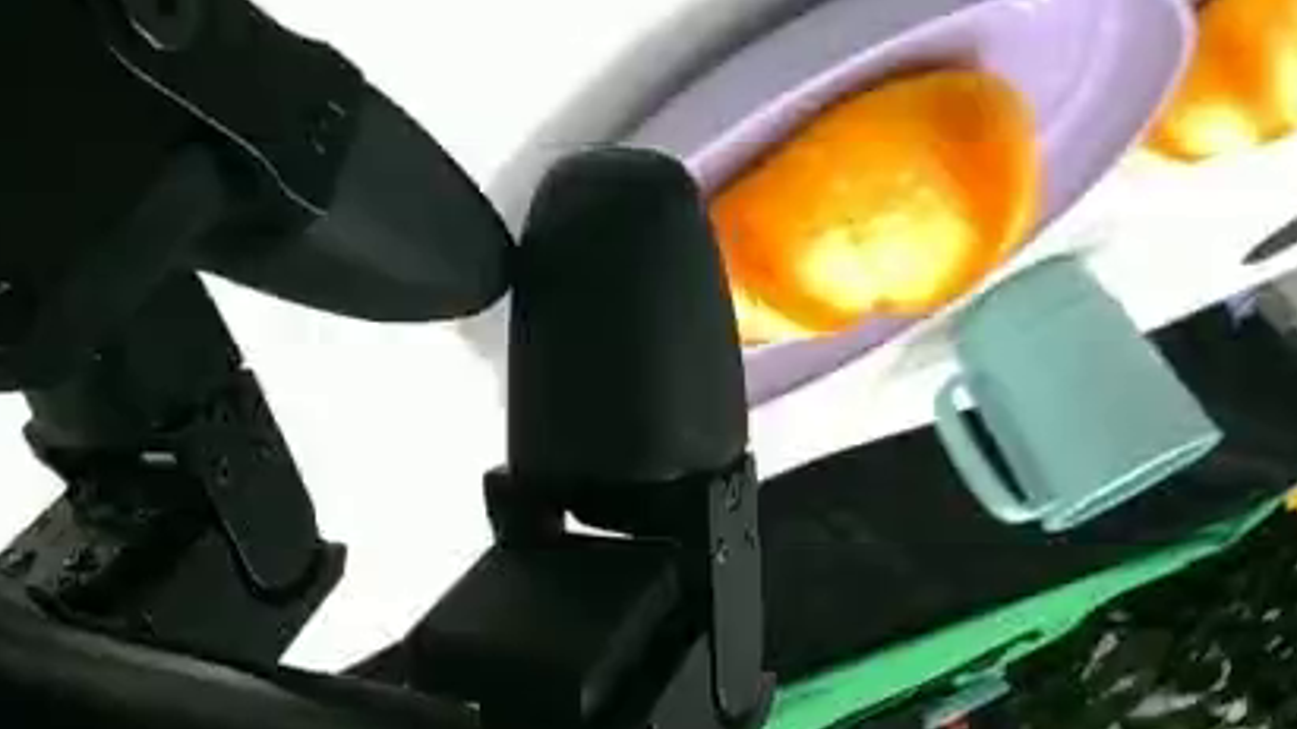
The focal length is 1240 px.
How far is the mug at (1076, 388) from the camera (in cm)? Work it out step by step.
True size ~ 9.3 cm
Edges: (959, 472), (1147, 338)
Size in the image = sqrt((1147 - 959)**2 + (472 - 338)**2) = 231 px
Distance = focal length * true size / size in the image = 1240 * 9.3 / 231 = 49.9 cm
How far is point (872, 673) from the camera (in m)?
1.004
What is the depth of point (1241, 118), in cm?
35.0
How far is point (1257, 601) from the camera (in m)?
4.046
